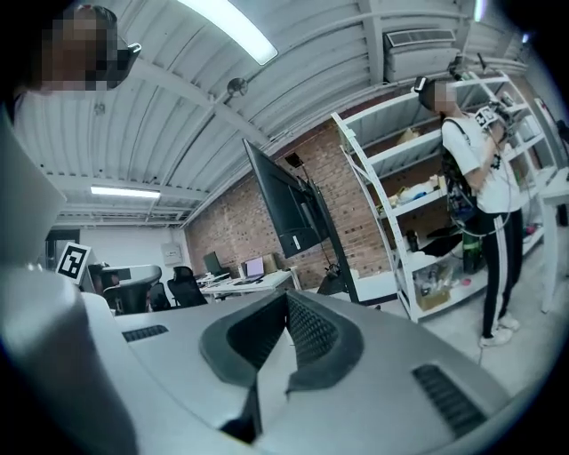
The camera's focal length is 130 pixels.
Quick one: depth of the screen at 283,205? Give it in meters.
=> ~0.669 m.
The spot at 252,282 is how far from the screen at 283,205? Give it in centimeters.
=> ~120.0 cm.
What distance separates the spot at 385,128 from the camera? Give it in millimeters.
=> ~1073 mm.
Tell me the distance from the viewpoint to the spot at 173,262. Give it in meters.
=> ~3.157 m.
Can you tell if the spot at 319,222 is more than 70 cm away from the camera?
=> Yes.
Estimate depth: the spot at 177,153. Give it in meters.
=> ~1.643 m.
